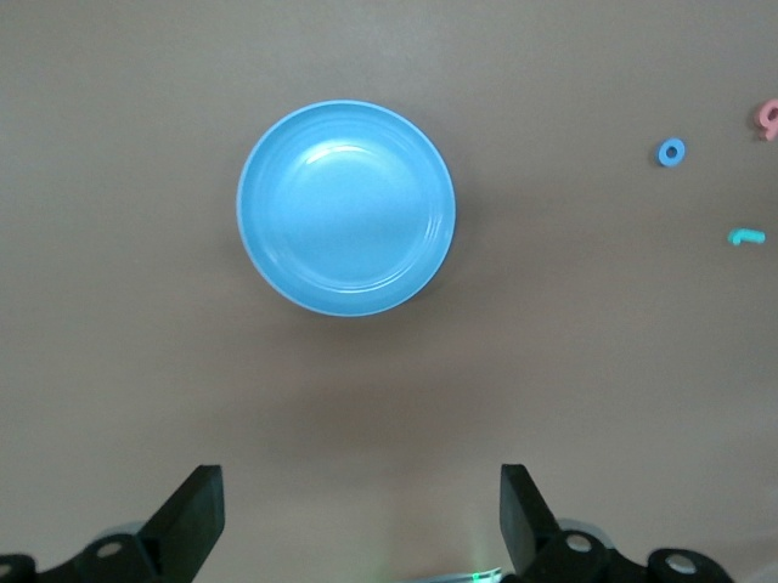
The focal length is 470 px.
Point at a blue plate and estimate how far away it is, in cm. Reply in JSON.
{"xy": [347, 209], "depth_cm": 44.2}
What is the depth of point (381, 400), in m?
0.519
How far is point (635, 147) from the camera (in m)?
0.441
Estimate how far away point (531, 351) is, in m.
0.507
